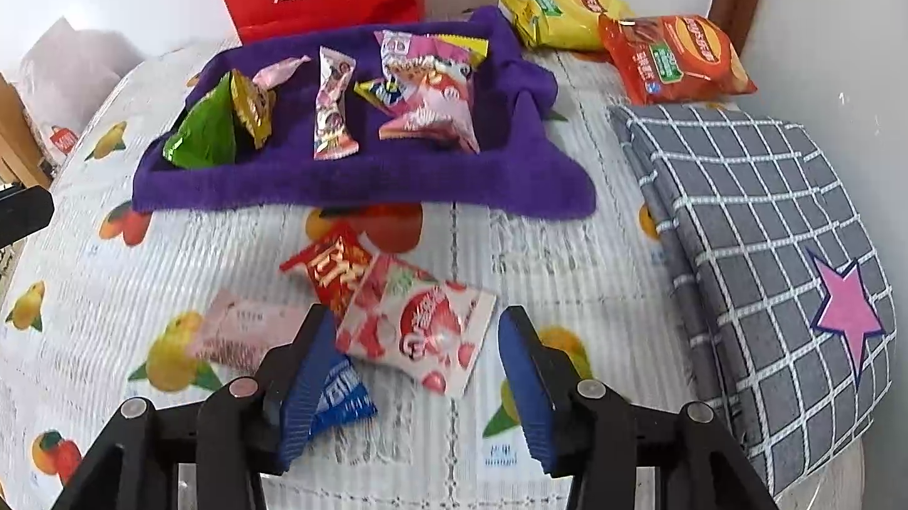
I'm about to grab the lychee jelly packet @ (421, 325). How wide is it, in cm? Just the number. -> 5.7
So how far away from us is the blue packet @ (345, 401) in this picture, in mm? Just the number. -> 187
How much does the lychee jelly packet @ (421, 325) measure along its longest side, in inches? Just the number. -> 3.1
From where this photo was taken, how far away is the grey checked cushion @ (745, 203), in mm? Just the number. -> 222
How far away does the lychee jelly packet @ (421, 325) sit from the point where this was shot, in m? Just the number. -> 0.210
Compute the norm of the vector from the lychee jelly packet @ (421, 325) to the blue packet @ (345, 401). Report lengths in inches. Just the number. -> 2.4
